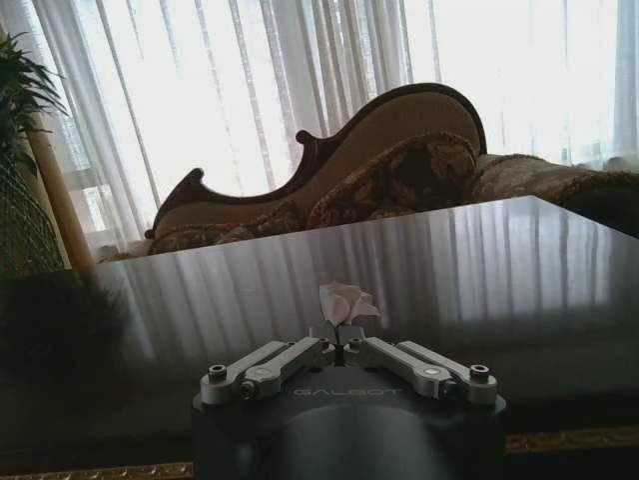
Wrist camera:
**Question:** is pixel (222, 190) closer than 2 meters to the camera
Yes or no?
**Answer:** no

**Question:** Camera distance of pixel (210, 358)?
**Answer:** 0.32 meters

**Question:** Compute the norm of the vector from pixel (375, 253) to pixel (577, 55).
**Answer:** 2.44 meters

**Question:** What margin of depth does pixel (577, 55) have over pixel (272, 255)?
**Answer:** 1.62 meters

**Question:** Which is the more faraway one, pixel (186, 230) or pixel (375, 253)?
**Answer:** pixel (186, 230)

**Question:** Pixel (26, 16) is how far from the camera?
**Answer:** 2.34 meters

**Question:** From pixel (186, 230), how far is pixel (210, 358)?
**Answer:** 1.53 meters

